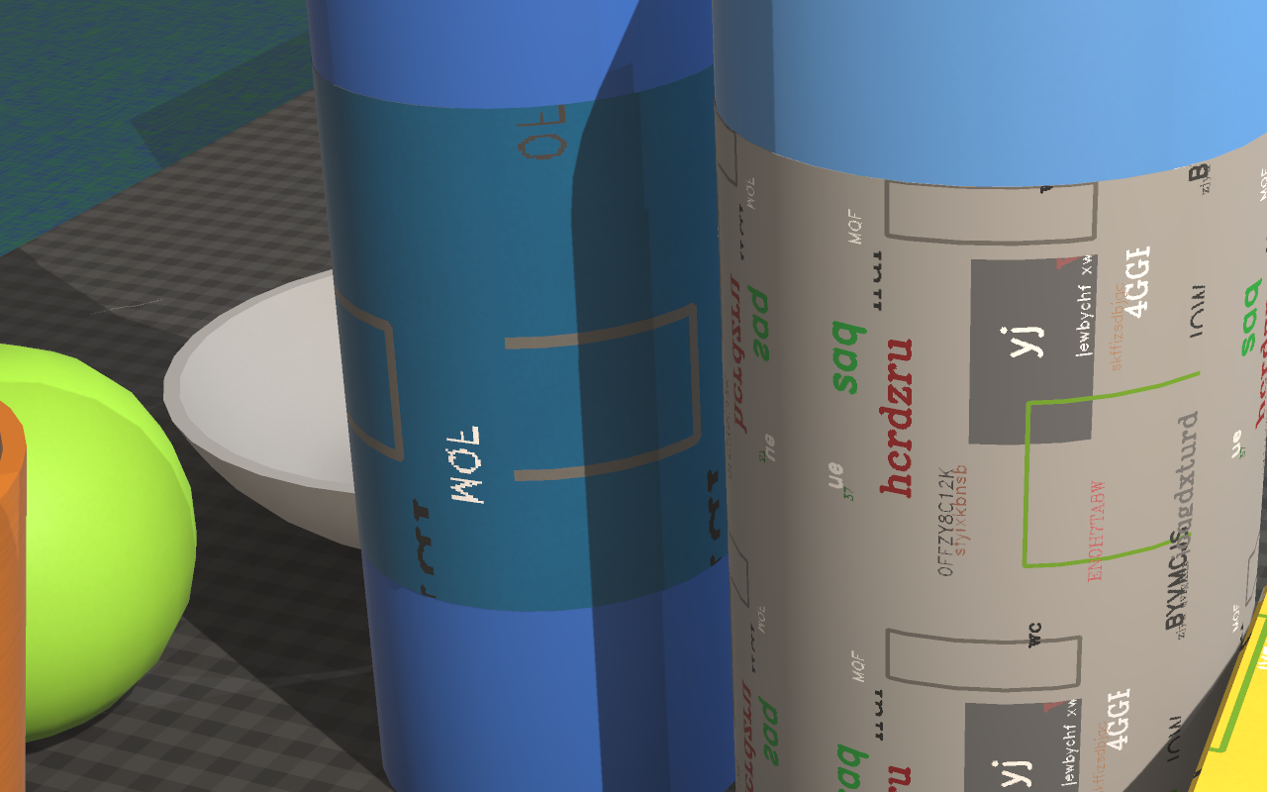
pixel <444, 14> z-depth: 32.0 centimetres
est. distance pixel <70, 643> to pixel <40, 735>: 2.3 centimetres
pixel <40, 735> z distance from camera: 39.2 centimetres
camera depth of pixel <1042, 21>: 26.8 centimetres
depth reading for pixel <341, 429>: 49.5 centimetres
